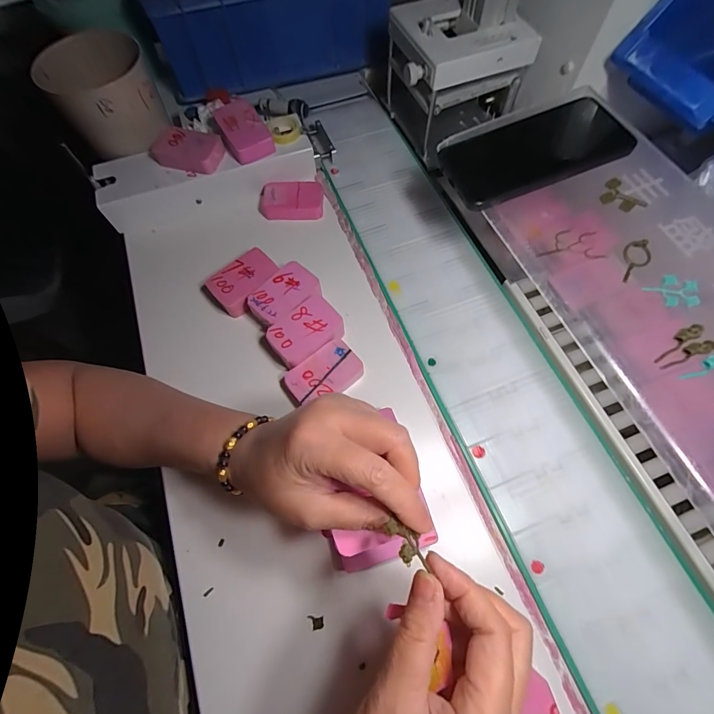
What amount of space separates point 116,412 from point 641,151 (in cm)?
50.3

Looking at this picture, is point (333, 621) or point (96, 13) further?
point (96, 13)

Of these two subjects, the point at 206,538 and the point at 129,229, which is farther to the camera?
the point at 129,229

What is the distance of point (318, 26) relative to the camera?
1.802 ft

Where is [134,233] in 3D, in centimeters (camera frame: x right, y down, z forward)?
(-27.3, -15.2, 45.3)

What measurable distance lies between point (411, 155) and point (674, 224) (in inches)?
12.16

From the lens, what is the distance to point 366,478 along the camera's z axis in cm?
19.1

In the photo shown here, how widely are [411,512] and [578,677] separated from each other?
211 millimetres

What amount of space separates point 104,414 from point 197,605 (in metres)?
0.17

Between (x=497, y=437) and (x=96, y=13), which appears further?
(x=96, y=13)

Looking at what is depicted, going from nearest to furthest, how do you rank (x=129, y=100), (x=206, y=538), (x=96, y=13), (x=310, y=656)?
(x=310, y=656) → (x=206, y=538) → (x=129, y=100) → (x=96, y=13)

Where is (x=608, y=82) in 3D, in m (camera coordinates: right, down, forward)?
(0.276, -0.301, 0.405)

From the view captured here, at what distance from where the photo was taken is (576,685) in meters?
0.27

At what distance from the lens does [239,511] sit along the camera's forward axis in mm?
323

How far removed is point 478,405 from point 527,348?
0.08 meters

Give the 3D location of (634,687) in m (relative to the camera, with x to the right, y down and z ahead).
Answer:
(0.195, 0.232, 0.259)

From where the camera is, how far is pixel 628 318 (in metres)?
0.37

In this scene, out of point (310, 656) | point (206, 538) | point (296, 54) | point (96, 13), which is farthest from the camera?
point (296, 54)

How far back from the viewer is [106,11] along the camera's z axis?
49.0 centimetres

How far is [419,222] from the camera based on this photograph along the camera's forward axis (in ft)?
1.44

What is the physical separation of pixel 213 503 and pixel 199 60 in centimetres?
69.7

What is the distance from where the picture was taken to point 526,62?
416 millimetres

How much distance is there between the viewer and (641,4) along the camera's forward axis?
0.34 metres
